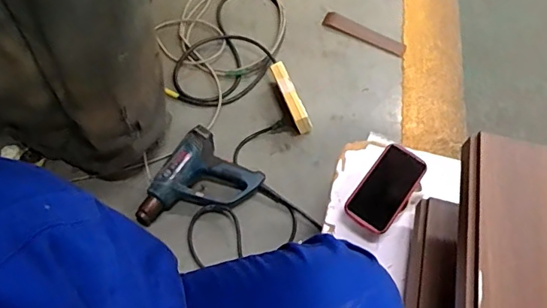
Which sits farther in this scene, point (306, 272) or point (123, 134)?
point (123, 134)

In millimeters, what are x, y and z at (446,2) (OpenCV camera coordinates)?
(493, -431, 1359)

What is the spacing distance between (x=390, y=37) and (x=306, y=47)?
227 millimetres

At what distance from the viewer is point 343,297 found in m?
0.340

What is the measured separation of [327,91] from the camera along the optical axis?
47.21 inches

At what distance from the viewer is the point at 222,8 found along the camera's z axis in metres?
1.318

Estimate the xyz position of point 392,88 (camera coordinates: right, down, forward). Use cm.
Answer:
(29.9, -16.5, 120.1)

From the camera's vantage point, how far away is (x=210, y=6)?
1331mm

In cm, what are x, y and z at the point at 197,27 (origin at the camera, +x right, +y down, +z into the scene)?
(-20.0, -33.5, 126.5)

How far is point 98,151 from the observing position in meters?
0.994

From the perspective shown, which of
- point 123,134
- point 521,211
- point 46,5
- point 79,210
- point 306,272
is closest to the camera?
point 79,210

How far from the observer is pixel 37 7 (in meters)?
0.802

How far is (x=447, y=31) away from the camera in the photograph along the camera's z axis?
1312 millimetres

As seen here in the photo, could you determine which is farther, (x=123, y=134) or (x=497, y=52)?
(x=497, y=52)

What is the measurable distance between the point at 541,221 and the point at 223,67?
830 mm

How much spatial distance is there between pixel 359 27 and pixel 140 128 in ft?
2.193

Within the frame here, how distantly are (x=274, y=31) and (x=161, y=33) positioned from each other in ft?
1.006

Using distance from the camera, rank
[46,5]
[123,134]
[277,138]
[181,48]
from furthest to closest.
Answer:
[181,48], [277,138], [123,134], [46,5]

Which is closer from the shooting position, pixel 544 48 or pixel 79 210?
pixel 79 210

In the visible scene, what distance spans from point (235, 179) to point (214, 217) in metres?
0.094

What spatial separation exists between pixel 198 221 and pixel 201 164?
0.123m

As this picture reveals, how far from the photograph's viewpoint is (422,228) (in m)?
0.772

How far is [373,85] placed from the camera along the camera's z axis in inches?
47.24
